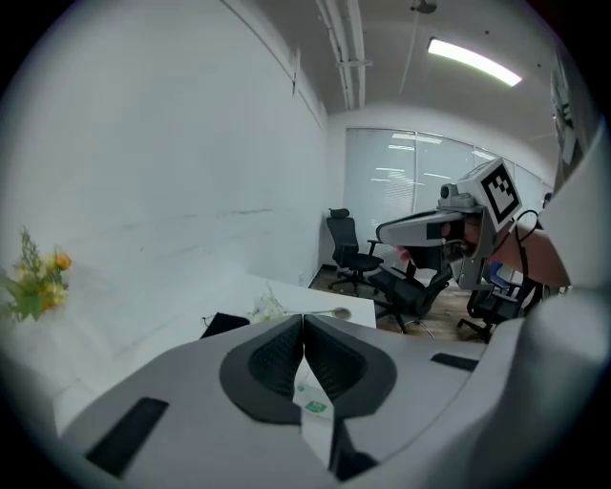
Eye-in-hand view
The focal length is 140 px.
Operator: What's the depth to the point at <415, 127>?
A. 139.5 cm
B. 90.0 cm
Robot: A
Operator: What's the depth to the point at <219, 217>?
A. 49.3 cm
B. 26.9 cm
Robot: A
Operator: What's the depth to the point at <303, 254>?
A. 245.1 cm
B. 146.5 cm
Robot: B
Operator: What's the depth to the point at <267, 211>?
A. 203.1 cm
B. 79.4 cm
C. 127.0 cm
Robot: B
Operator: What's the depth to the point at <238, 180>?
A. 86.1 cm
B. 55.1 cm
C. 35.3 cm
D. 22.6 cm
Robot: B
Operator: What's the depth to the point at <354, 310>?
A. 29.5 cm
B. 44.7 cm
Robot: B
